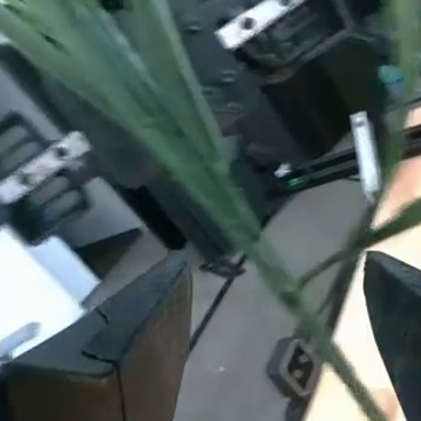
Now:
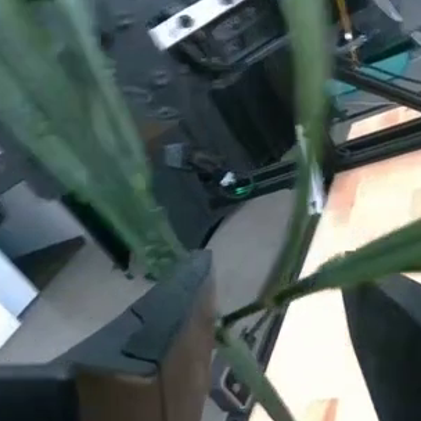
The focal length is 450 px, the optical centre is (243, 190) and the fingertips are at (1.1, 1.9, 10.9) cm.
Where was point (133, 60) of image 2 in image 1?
[201, 60]
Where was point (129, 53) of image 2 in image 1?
[199, 54]
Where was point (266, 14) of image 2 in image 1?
[322, 13]
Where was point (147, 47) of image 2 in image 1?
[215, 48]
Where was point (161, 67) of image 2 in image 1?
[226, 66]
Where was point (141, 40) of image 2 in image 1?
[210, 42]
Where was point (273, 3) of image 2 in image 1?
[329, 2]
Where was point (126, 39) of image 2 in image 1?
[196, 41]
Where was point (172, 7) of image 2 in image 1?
[234, 10]
